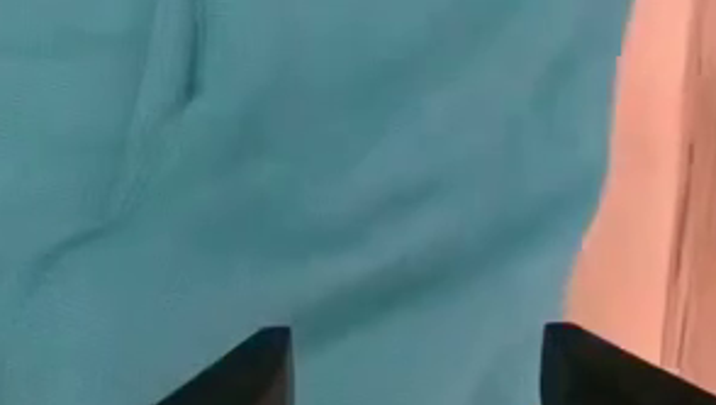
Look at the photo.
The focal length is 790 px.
Query: Estimate depth: the point at [619, 225]. Give it in centimetres.
Result: 21.8
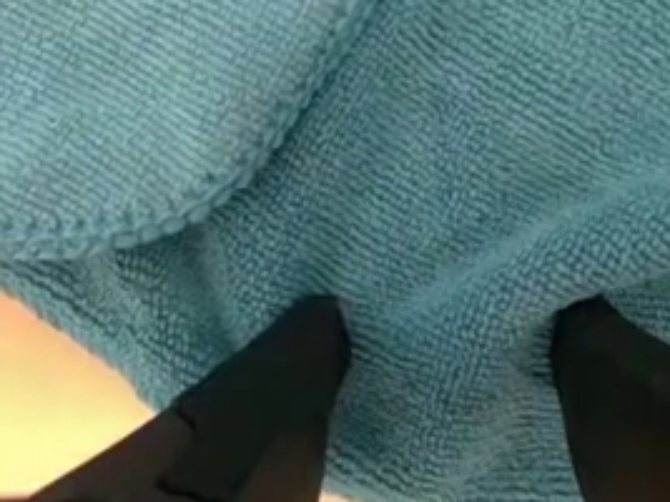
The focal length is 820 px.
Query: Estimate depth: the point at [159, 460]. Give it in centimetres.
Result: 6.5
